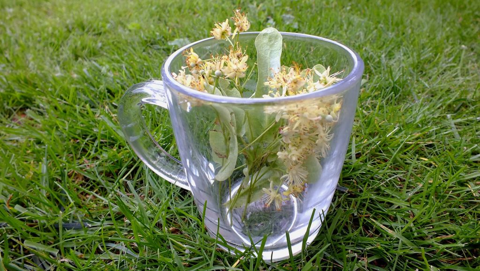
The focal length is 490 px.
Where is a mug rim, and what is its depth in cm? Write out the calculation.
Pixel: (252, 100)
Endpoints: (162, 80), (363, 72)
Size in pixels = √((363 − 162)² + (80 − 72)²) = 201 px
True size ≈ 8.2 cm
Distance from the camera = focal length × true size / size in pixels = 490 × 8.2 / 201 = 20.0 cm
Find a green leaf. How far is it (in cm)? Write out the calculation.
Pixel: (230, 138)
Endpoints: (224, 106), (228, 177)
Size in pixels = √((228 − 224)² + (177 − 106)²) = 71 px
True size ≈ 3.2 cm
Distance from the camera = focal length × true size / size in pixels = 490 × 3.2 / 71 = 22.1 cm
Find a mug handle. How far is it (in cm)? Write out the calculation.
Pixel: (143, 133)
Endpoints: (131, 86), (183, 188)
Size in pixels = √((183 − 131)² + (188 − 86)²) = 114 px
True size ≈ 6.4 cm
Distance from the camera = focal length × true size / size in pixels = 490 × 6.4 / 114 = 27.5 cm
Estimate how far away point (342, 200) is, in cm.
28.3
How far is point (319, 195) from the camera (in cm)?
23.7
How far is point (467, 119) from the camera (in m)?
0.354
